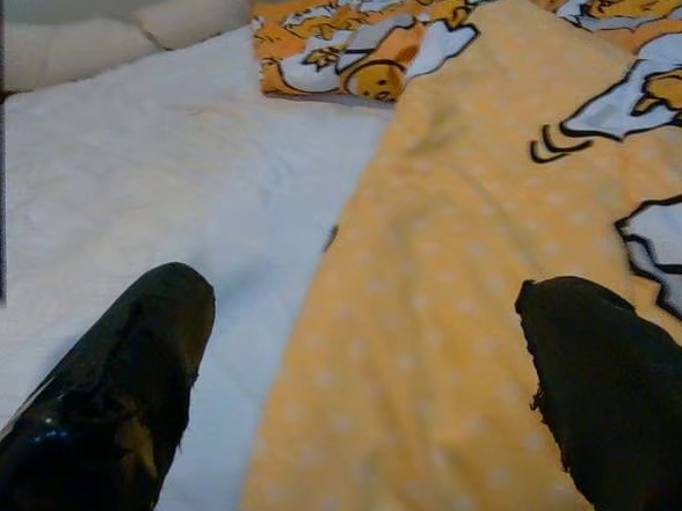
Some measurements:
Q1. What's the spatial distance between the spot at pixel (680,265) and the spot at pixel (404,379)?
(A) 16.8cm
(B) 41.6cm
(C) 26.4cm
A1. (A) 16.8cm

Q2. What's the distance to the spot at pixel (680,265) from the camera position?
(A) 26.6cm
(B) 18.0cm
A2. (A) 26.6cm

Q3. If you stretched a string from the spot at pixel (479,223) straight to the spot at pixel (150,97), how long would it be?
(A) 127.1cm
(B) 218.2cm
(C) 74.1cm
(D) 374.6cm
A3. (C) 74.1cm

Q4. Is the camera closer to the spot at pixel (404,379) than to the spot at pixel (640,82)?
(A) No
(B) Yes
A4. (B) Yes

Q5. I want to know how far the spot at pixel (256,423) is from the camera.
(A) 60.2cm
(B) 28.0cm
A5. (B) 28.0cm

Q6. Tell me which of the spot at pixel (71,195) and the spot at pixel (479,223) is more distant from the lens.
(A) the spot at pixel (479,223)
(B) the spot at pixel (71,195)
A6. (B) the spot at pixel (71,195)

